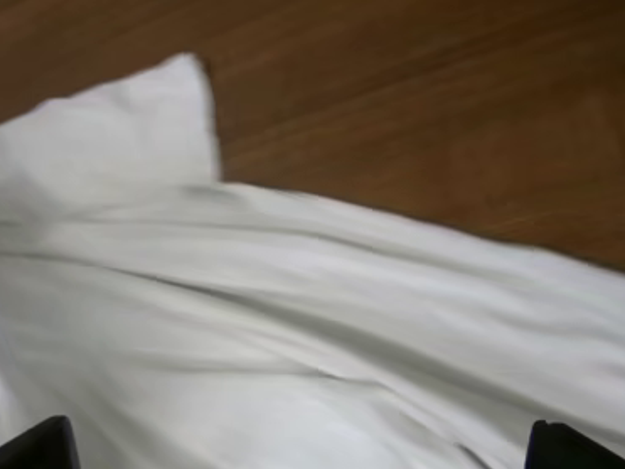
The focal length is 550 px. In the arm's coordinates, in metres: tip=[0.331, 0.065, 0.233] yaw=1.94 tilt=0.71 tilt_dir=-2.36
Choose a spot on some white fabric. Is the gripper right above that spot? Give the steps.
White fabric: at (302, 355)
Where the gripper would land: (450, 388)
Gap right in the picture ≈ -0.093 m
Gap up in the picture ≈ 0.019 m
Picture right, in the arm's axes = (cos(yaw), sin(yaw)) = (cos(1.94), sin(1.94)) = (-0.361, 0.933)
Picture up, in the arm's axes = (-sin(yaw), cos(yaw)) = (-0.933, -0.361)
Move = gap right × picture right + gap up × picture up = -0.093 × (-0.361, 0.933) + 0.019 × (-0.933, -0.361) = (0.016, -0.094) m
New position = tip + move = (0.331, 0.065) + (0.016, -0.094) = (0.347, -0.029) m
Length of the move = √(0.016² + (-0.094)²) = 0.095 m
Lined up (within 0.02 m)? 0.095 ≥ 0.02, so no
